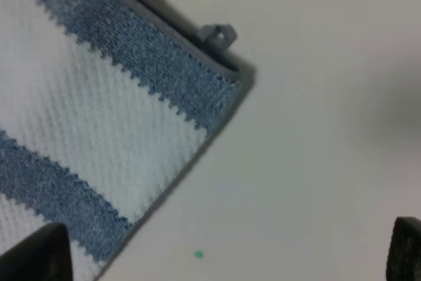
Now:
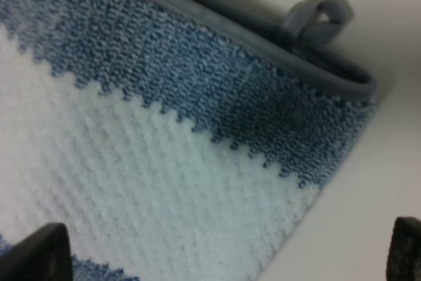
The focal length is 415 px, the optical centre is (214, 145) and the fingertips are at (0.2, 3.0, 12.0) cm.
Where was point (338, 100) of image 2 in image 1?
[218, 76]
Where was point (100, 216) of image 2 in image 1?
[71, 131]
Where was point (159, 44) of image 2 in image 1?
[127, 29]
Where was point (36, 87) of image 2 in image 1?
[54, 39]
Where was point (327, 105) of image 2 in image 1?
[212, 78]
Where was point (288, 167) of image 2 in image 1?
[190, 116]
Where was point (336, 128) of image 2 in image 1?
[217, 93]
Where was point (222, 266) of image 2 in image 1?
[143, 178]
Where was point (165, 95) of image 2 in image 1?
[125, 61]
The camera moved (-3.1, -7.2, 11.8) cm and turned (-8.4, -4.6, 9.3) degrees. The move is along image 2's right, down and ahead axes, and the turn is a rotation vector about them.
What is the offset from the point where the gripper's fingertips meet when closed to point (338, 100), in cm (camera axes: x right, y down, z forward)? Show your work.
Same point in image 1: (218, 76)
Lens distortion: small
Without the rotation = (218, 76) rotated by (8.4, 4.6, -9.3) degrees = (235, 9)
Shift in x = 235 - 338 = -103 px
Pixels from centre = 235 - 214 = 21 px
Depth = (focal length * move right - pixels from centre * move ahead) / shift = (415 * (-3.1) - 21 * 11.8) / (-103) = (-1286.5 - 247.8) / (-103) = -1534.3 / (-103) = 14.9 cm
Right of the camera = (x - centre x) * depth / focal length = (338 - 214) * 14.9 / 415 = 4.5 cm
Down from the camera = (y - centre y) * depth / focal length = (100 - 145) * 14.9 / 415 = -1.6 cm
Offset = (right, down, depth) - fingertips = (4.5, -1.6, 14.9) - (0.2, 3.0, 12.0) = (4.3, -4.6, 2.9) cm
Would the fingertips close on that exact spot? no
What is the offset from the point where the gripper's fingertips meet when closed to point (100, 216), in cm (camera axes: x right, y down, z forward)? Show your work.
Same point in image 1: (71, 131)
Lens distortion: small
Without the rotation = (71, 131) rotated by (8.4, 4.6, -9.3) degrees = (101, 91)
Shift in y = 91 - 216 = -125 px
Pixels from centre = 91 - 145 = -54 px
Depth = (focal length * move down - pixels from centre * move ahead) / shift = (415 * (-7.2) - (-54) * 11.8) / (-125) = (-2988 - (-637.2)) / (-125) = -2350.8 / (-125) = 18.8 cm
Right of the camera = (x - centre x) * depth / focal length = (100 - 214) * 18.8 / 415 = -5.2 cm
Down from the camera = (y - centre y) * depth / focal length = (216 - 145) * 18.8 / 415 = 3.2 cm
Offset = (right, down, depth) - fingertips = (-5.2, 3.2, 18.8) - (0.2, 3.0, 12.0) = (-5.4, 0.2, 6.8) cm
Would the fingertips close on that exact spot? no
